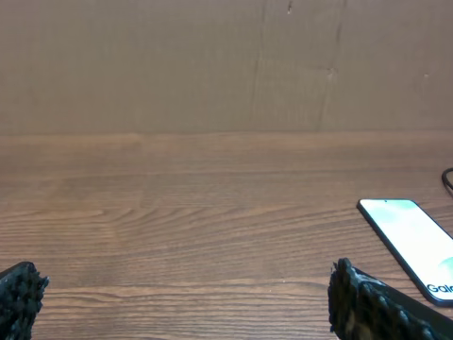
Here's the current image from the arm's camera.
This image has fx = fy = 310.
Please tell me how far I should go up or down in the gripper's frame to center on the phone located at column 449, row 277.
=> Shift 15.4 centimeters down.
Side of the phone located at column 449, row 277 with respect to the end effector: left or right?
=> Right.
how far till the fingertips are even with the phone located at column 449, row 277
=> It's 15.2 centimeters.
